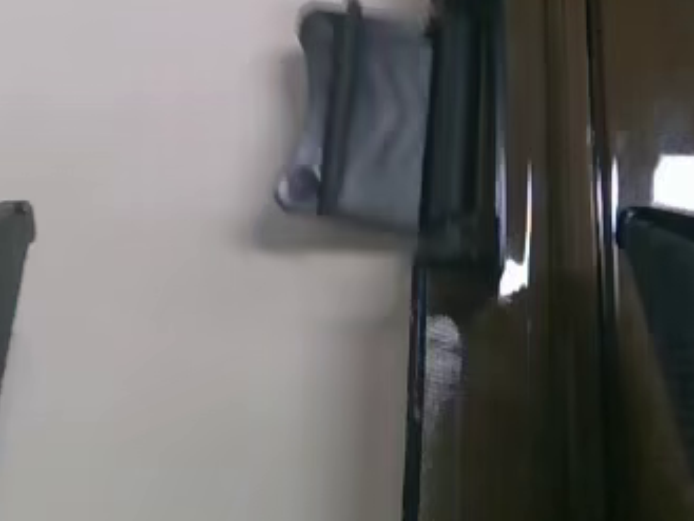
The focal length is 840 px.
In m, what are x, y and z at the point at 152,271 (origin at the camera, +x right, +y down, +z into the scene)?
(-0.029, 0.002, 0.121)

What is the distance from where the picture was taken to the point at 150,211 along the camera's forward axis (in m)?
0.124

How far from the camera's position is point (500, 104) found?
11.9cm

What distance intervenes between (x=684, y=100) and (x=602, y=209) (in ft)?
0.068

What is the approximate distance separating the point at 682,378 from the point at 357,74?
0.187 feet

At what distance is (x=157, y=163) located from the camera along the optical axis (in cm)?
12.7

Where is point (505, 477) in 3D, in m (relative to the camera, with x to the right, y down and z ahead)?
(0.019, 0.026, 0.106)

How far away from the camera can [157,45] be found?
0.438ft

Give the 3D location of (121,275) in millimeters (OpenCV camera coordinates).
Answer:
(-33, 2, 121)

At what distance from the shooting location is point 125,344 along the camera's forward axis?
118 millimetres

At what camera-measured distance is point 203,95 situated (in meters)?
0.130

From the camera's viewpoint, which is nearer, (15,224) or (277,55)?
(15,224)

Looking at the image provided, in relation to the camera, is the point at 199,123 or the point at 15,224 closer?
the point at 15,224

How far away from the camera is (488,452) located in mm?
107

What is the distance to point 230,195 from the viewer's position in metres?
0.125

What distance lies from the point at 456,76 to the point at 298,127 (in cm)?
2.5

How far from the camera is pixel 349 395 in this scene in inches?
4.52

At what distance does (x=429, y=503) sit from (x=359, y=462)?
0.036 feet
